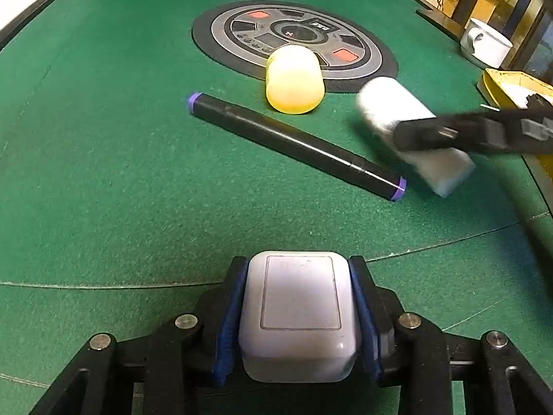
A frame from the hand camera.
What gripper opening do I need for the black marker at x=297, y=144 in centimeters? About 1.8 cm
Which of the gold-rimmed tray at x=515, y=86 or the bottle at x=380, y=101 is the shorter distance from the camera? The bottle
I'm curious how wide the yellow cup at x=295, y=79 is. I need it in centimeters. About 3.8 cm
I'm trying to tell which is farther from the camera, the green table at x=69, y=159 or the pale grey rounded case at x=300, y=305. The green table
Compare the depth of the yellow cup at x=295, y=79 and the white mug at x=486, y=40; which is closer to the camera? The yellow cup
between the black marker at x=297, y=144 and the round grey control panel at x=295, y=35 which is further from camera The round grey control panel
